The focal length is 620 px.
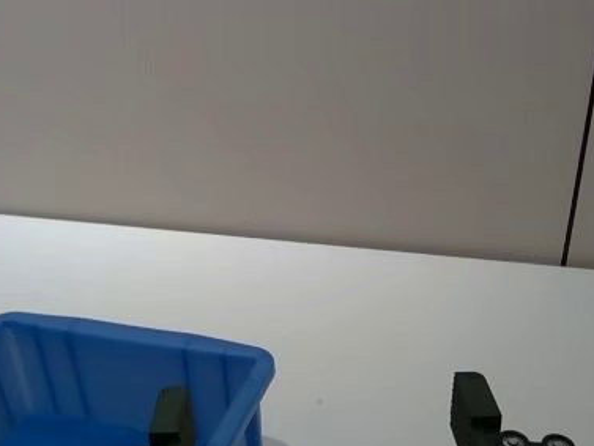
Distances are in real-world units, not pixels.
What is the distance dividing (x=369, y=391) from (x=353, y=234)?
21.0 cm

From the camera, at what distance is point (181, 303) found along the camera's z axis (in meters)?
0.512

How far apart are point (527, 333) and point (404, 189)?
0.169m

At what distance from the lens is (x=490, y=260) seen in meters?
0.552

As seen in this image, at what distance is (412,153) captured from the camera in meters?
0.543

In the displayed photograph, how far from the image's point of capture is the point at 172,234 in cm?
62.6

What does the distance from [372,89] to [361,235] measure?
0.461ft

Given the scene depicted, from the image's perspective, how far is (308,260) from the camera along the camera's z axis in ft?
1.858

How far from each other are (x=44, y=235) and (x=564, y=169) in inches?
19.50

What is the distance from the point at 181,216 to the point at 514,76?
0.343 metres

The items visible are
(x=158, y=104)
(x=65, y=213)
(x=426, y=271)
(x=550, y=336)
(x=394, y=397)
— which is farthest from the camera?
(x=65, y=213)

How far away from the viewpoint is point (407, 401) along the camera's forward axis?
0.399 metres

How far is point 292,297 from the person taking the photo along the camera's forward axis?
516mm

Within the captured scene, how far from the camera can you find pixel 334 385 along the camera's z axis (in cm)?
41.5

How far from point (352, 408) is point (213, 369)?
4.17 inches

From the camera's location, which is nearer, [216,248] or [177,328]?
[177,328]

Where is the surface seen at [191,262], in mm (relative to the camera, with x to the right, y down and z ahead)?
(-97, 37, 574)

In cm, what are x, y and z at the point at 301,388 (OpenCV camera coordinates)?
(0.3, 11.1, 41.5)

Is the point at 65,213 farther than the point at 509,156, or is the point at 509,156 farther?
the point at 65,213

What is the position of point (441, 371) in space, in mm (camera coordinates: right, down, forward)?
(100, 102, 424)

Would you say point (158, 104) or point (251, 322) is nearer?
point (251, 322)

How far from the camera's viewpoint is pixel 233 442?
27.8cm

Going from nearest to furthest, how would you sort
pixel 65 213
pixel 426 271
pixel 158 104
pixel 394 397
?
pixel 394 397 < pixel 426 271 < pixel 158 104 < pixel 65 213
